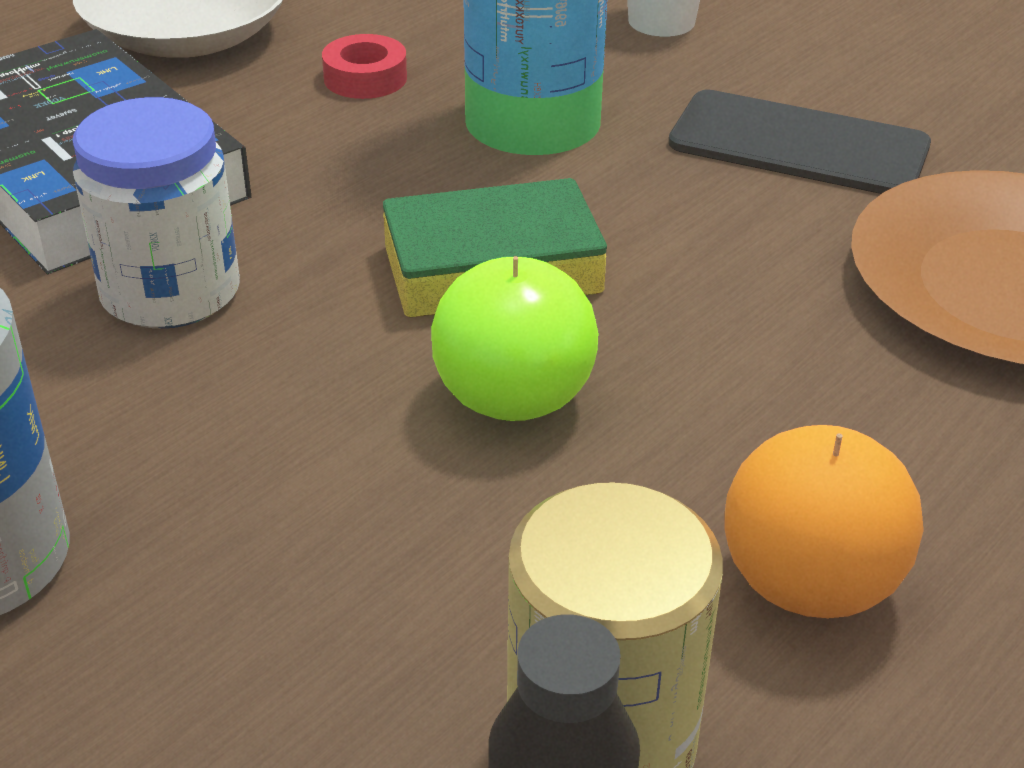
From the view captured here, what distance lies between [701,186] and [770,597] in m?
0.35

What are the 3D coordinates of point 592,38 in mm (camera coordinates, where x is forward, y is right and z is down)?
(891, 49, -209)

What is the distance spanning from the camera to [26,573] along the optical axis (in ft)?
2.03

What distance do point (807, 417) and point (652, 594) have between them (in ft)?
0.87

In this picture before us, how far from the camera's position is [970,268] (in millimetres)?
825

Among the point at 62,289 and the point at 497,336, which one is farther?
the point at 62,289

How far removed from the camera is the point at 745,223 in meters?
0.86

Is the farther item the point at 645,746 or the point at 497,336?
the point at 497,336

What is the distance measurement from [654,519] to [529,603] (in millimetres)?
57

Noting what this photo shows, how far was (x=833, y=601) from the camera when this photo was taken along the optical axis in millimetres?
594

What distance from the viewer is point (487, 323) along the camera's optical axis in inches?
26.76

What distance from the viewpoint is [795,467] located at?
59.5cm

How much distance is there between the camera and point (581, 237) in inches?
31.30

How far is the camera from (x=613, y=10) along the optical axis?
108.3cm

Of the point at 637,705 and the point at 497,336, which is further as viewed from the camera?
the point at 497,336

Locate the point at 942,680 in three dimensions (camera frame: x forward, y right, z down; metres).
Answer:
(0.604, 0.177, 0.122)

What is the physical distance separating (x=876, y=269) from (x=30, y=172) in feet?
1.56

